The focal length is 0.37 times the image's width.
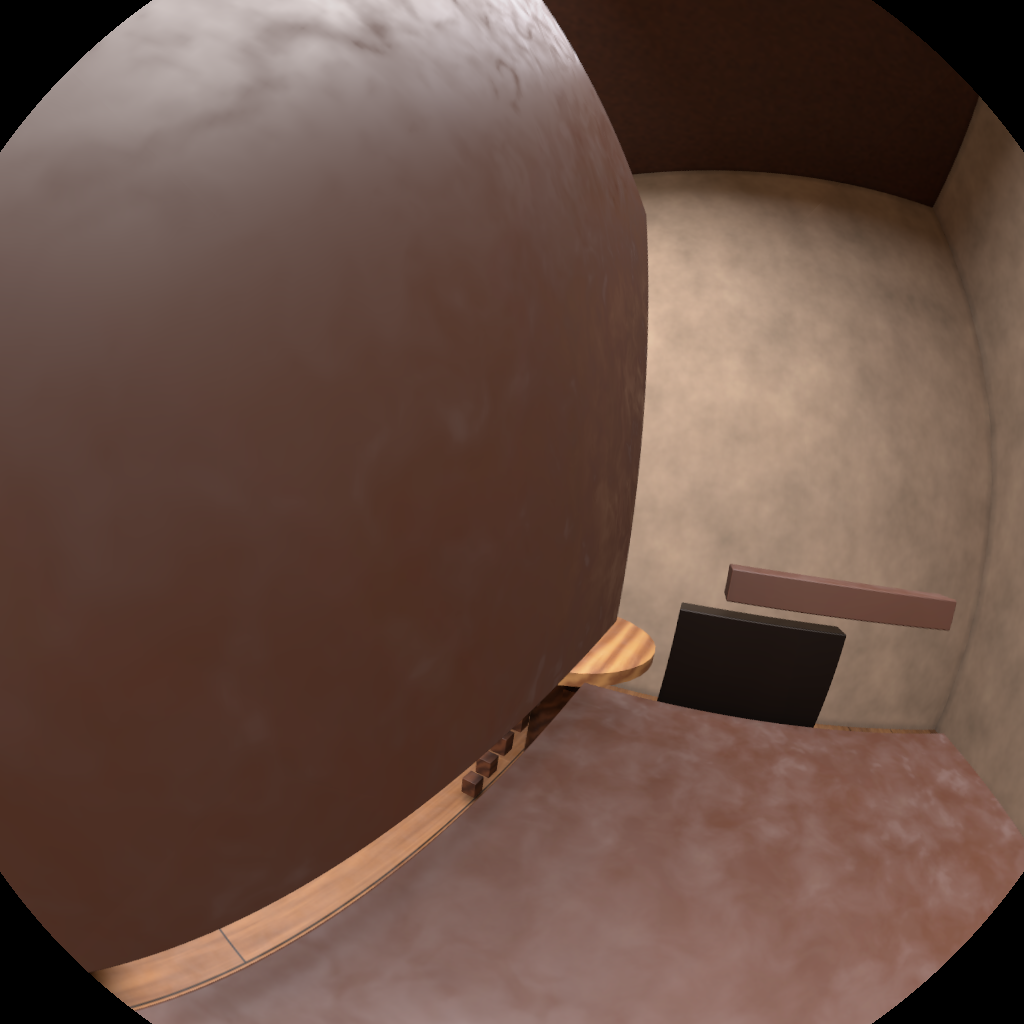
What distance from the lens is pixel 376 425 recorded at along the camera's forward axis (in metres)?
0.090

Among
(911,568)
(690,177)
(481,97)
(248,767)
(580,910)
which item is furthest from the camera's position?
(690,177)

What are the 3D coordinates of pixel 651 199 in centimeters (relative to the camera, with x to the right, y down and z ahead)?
(79.1, -177.1, 151.7)

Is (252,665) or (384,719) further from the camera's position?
(384,719)

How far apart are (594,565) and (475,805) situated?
0.213 m

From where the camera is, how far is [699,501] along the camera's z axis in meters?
1.494

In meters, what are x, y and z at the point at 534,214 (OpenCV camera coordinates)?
(0.011, -0.141, 0.140)

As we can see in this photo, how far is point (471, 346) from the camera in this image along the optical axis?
119mm

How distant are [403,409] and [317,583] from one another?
0.051 metres

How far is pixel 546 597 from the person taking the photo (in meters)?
0.208

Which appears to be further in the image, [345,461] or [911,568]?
[911,568]

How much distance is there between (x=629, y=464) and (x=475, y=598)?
0.264 meters

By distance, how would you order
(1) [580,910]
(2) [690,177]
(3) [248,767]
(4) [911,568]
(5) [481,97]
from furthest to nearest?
(2) [690,177], (4) [911,568], (1) [580,910], (5) [481,97], (3) [248,767]

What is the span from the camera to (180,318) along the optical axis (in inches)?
1.67

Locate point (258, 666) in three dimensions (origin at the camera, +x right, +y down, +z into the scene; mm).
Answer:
(-57, 34, 66)

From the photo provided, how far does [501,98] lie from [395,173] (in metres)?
0.102

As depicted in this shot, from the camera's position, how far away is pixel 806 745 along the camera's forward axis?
274mm

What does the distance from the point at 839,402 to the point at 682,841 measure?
1781 millimetres

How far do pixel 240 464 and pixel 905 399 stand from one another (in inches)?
82.60

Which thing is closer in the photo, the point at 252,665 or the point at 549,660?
the point at 252,665

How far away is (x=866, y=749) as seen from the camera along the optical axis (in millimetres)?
233

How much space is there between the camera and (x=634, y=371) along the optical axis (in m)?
0.343

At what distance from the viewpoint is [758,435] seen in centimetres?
136.0
